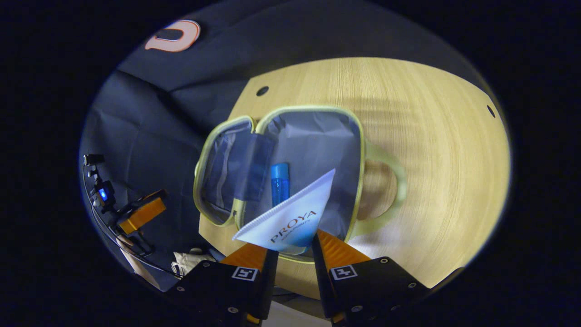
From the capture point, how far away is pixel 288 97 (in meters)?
0.387

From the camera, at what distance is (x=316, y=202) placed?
3.94 inches

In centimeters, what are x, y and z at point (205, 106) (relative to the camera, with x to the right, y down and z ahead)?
(-42.4, -33.9, 57.1)

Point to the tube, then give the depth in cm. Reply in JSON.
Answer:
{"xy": [291, 220], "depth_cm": 9.5}

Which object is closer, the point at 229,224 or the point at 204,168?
the point at 229,224

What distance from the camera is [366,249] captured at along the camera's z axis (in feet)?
0.682

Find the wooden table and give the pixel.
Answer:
[431, 136]

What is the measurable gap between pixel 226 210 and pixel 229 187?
0.228 ft

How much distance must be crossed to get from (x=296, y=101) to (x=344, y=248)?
398 millimetres

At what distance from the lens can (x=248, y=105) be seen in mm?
469

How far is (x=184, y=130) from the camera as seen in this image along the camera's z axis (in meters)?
0.601

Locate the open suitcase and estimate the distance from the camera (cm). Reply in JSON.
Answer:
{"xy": [312, 136], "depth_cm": 31.4}

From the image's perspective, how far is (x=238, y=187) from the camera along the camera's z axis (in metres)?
0.287

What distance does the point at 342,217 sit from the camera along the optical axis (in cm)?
23.6

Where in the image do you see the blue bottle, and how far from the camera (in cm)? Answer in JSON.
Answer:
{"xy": [279, 183], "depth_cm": 30.8}

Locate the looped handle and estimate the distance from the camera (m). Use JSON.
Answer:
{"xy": [386, 191], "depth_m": 0.225}

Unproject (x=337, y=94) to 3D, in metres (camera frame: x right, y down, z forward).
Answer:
(0.117, -0.208, 0.312)

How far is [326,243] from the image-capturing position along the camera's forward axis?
105 mm

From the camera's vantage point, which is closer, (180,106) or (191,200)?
(180,106)

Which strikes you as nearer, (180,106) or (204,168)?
(204,168)

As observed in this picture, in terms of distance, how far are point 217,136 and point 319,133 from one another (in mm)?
329

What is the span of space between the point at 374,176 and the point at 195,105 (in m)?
0.786
